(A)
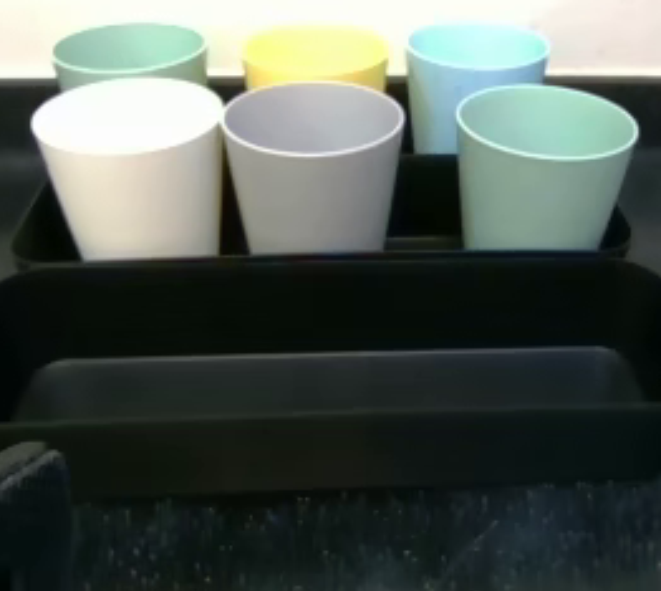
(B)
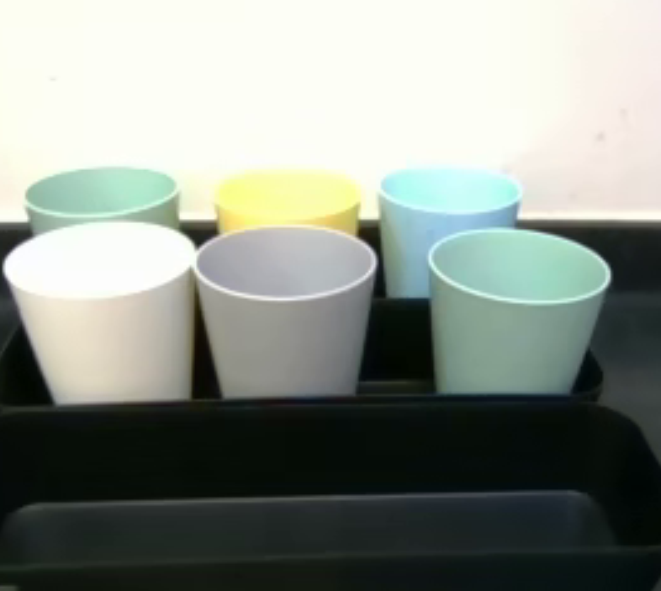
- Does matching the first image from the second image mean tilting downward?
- Yes
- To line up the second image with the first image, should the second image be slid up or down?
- Up
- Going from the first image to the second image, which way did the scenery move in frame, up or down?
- Down
